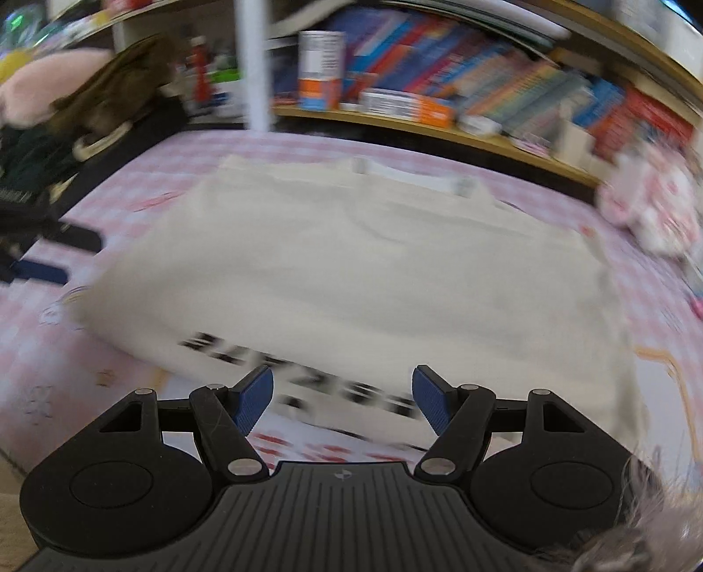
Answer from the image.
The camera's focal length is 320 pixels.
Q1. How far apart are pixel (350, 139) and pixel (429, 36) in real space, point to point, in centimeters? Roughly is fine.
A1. About 24cm.

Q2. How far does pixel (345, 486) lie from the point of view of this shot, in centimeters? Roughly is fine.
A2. 5cm from the camera.

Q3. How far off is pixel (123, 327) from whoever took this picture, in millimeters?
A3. Close to 228mm.

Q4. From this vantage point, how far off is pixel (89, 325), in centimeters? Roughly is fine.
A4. The camera is 23cm from pixel (89, 325).

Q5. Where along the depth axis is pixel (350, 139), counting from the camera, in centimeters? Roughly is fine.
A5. Depth: 55cm.

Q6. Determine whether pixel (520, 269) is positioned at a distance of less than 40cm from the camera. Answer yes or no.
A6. yes

